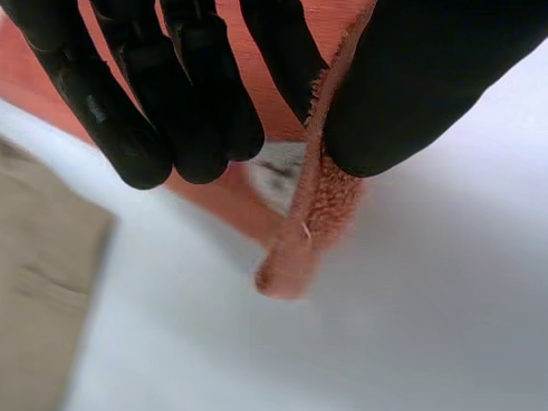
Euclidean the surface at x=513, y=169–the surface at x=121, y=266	0.213 metres
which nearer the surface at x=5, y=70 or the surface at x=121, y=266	The surface at x=121, y=266
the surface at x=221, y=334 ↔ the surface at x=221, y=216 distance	0.063 metres
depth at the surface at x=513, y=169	0.202 metres
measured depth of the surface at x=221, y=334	0.234 metres
